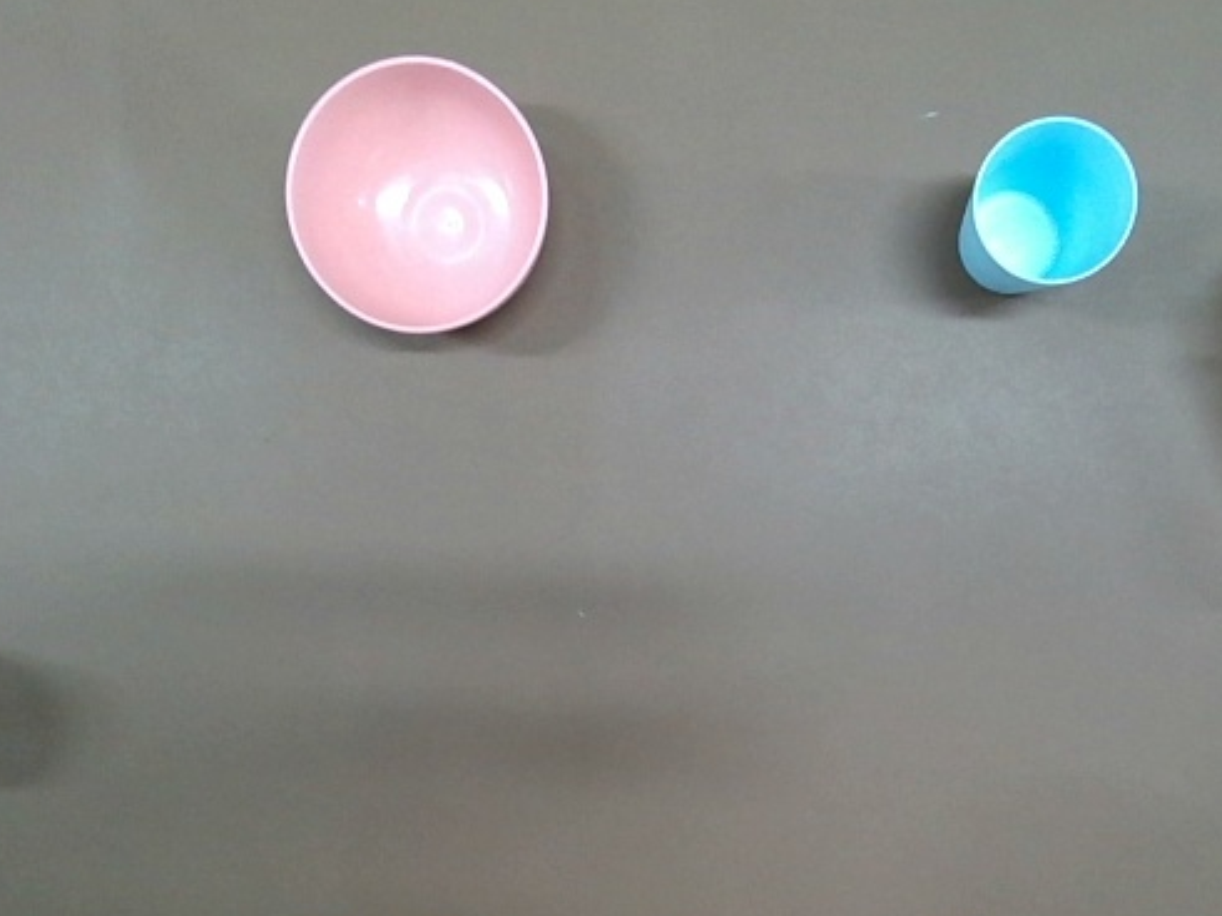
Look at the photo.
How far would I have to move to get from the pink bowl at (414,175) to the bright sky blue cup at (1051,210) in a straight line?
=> 34.8 cm
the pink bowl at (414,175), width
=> 13.4 cm
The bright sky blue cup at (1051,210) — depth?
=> 51.7 cm
